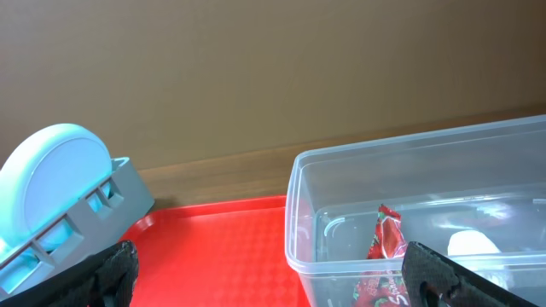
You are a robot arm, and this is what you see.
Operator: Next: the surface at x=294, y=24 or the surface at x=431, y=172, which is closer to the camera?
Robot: The surface at x=431, y=172 sits closer.
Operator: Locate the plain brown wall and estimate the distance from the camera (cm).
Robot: x=256, y=77, 57.8 centimetres
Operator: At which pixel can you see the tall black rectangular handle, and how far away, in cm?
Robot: I don't see a tall black rectangular handle.
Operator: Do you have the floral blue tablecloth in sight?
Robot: No.
